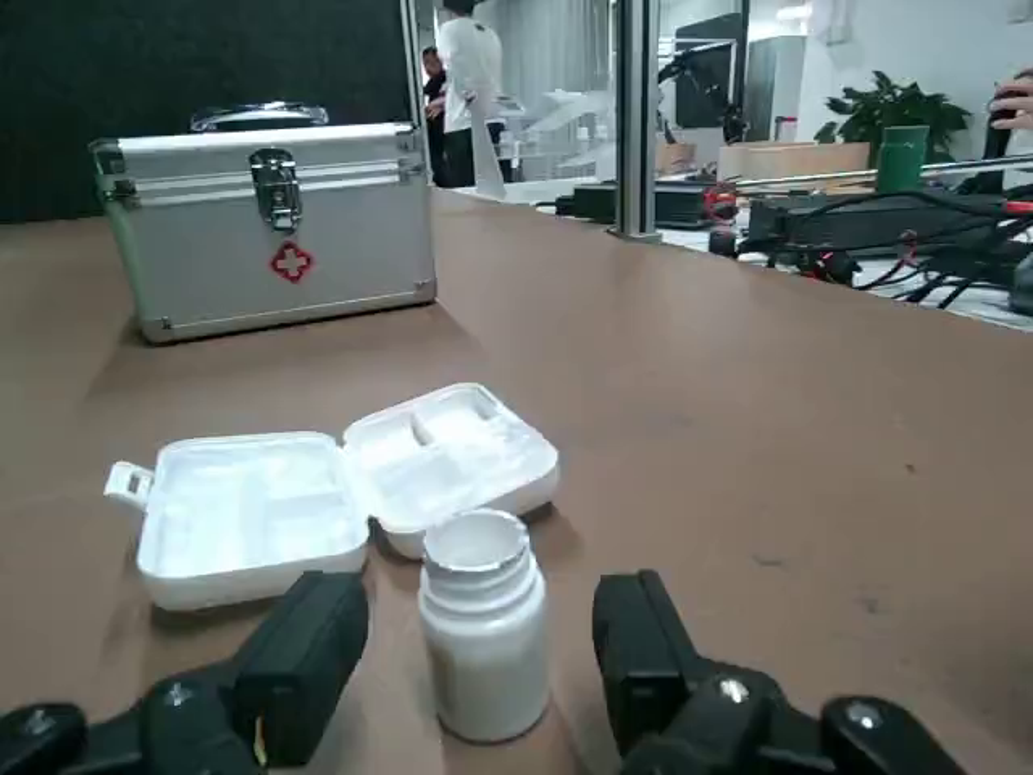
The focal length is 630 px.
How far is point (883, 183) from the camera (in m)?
0.870
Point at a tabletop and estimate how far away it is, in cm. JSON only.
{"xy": [777, 452], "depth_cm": 29.7}
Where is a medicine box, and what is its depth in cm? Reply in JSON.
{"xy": [331, 491], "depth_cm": 25.9}
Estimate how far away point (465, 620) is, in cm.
14.9
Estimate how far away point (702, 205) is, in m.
0.913
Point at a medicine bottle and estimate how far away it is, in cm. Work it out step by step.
Location: (478, 622)
Endpoints: (479, 509), (487, 743)
Span in pixels = sqrt((487 - 479)**2 + (743 - 509)**2) = 234 px
Actual span ~ 6.0 cm
Distance from the camera = focal length * actual span / span in pixels = 630 * 6.0 / 234 = 16.2 cm
